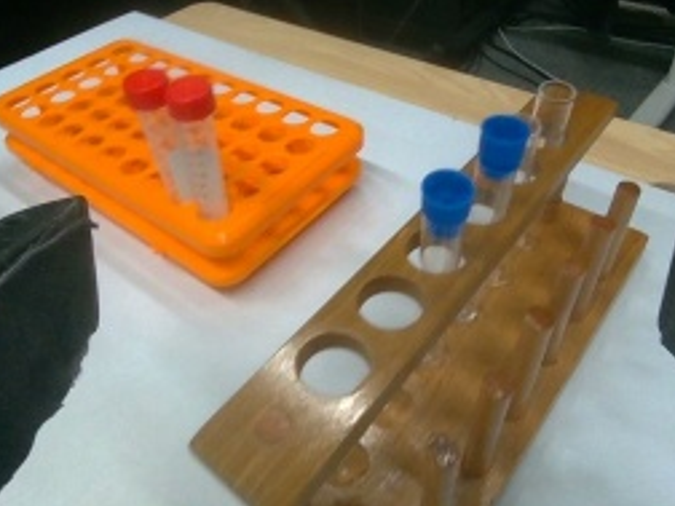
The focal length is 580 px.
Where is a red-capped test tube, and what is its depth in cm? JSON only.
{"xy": [191, 100], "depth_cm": 24.2}
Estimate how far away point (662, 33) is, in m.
1.847
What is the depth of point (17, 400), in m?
0.070
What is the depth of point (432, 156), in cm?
39.5
